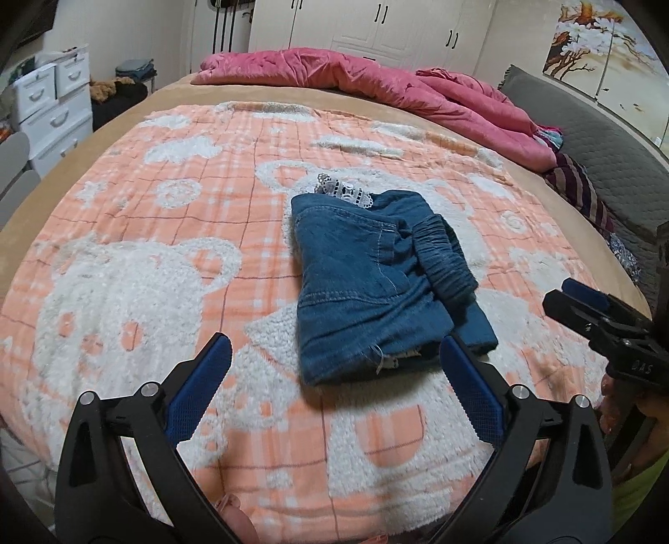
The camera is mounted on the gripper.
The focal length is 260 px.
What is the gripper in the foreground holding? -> The gripper in the foreground isn't holding anything; its jaws are open.
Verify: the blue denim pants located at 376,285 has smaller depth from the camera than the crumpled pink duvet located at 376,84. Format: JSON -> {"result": true}
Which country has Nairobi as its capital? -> Nairobi is the capital of Kenya.
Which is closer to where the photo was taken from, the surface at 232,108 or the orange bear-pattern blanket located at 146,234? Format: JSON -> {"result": "orange bear-pattern blanket located at 146,234"}
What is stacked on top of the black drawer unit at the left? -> The drawer unit at the left is white, not black, and it's hard to make out what is on top of it.
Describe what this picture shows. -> A folded denim garment lies on a patterned blanket spread over a bed in a bedroom, with black gripper jaws in the foreground.
